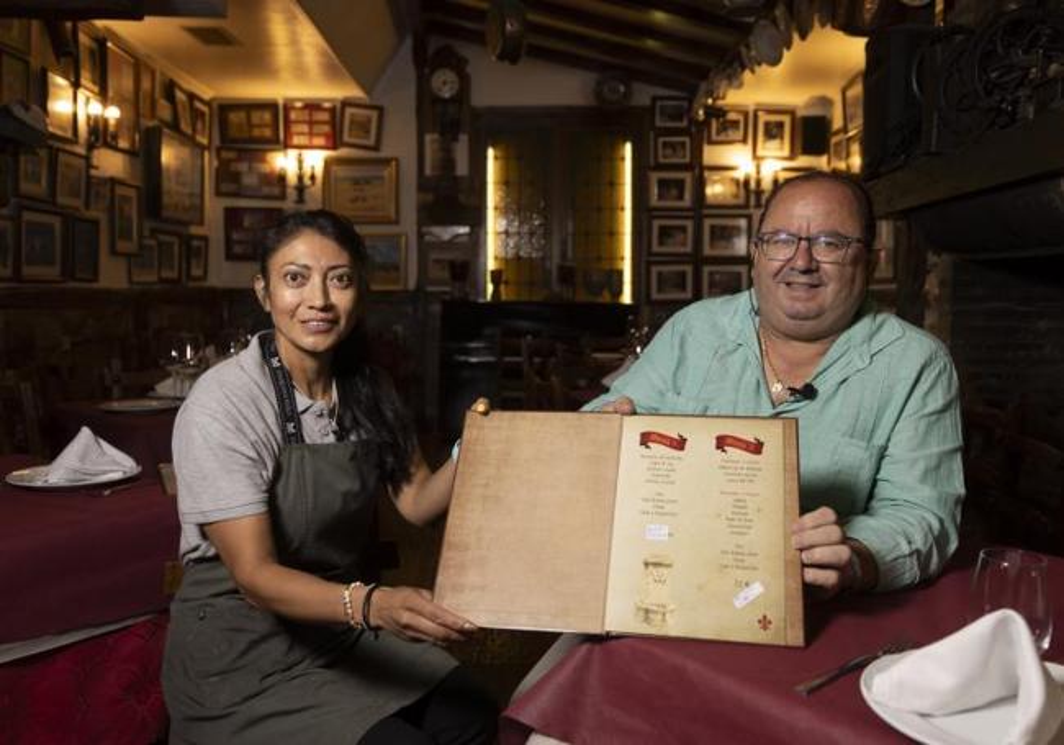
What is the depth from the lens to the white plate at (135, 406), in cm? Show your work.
Edges: (98, 407), (181, 403)
Actual size across the view ≈ 37.8 cm
Size in the image = √((181 - 98)² + (407 - 403)²) = 83 px
Focal length ≈ 900 px
Distance = focal length · actual size / size in the image = 900 · 37.8 / 83 = 409.9 cm
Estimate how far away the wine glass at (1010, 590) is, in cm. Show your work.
Edges: (1040, 555), (1040, 654)
Actual size across the view ≈ 13.9 cm
Size in the image = 654 - 555 = 99 px
Distance = focal length · actual size / size in the image = 900 · 13.9 / 99 = 126.4 cm
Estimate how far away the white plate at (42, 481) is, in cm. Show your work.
Edges: (5, 477), (136, 477)
Actual size across the view ≈ 36.5 cm
Size in the image = 136 - 5 = 131 px
Distance = focal length · actual size / size in the image = 900 · 36.5 / 131 = 250.8 cm
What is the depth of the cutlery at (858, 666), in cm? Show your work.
Edges: (797, 692), (909, 641)
Actual size across the view ≈ 16.4 cm
Size in the image = √((909 - 797)² + (692 - 641)²) = 123 px
Distance = focal length · actual size / size in the image = 900 · 16.4 / 123 = 120.0 cm
